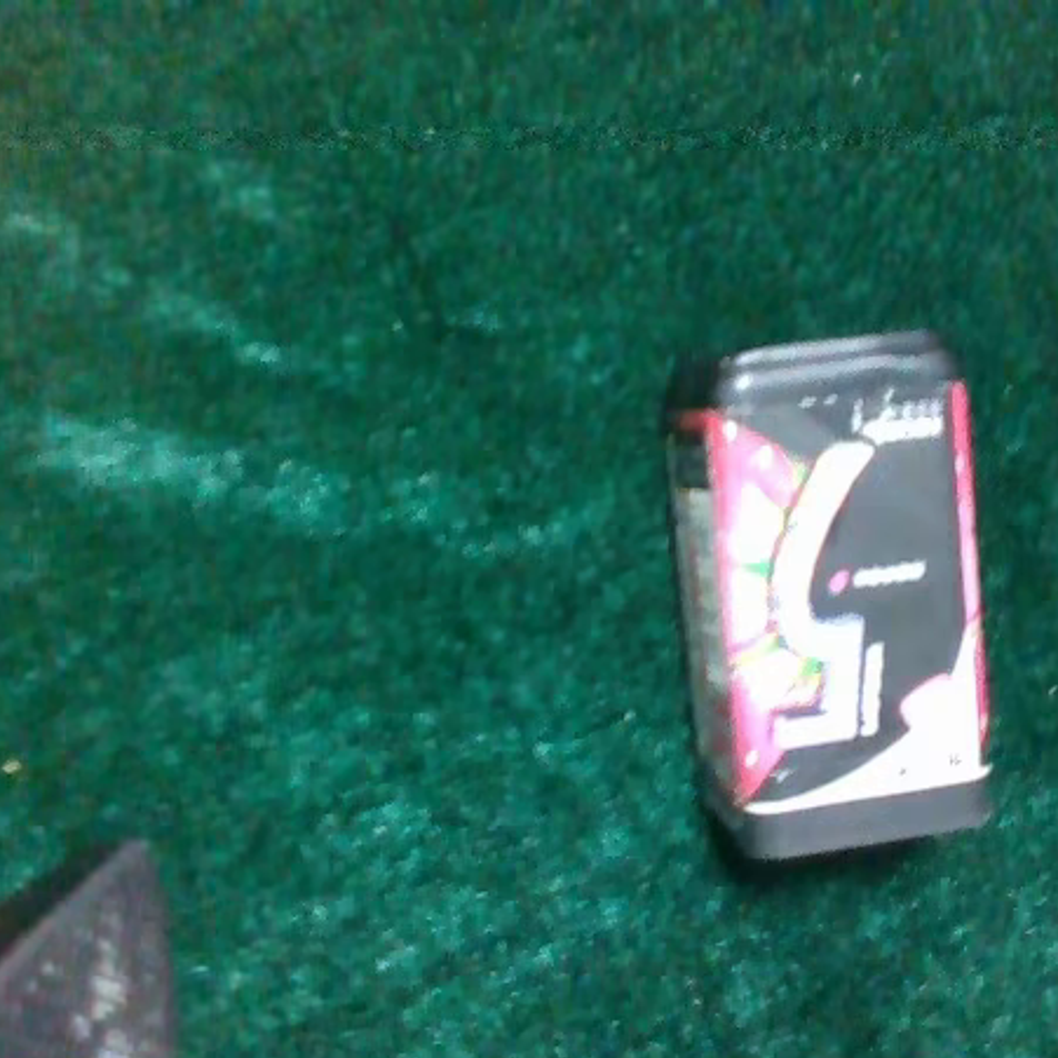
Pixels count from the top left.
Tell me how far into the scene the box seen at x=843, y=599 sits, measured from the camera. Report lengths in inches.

8.5 inches

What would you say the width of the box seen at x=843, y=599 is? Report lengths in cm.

5.0 centimeters

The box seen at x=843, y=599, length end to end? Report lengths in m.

0.079 meters

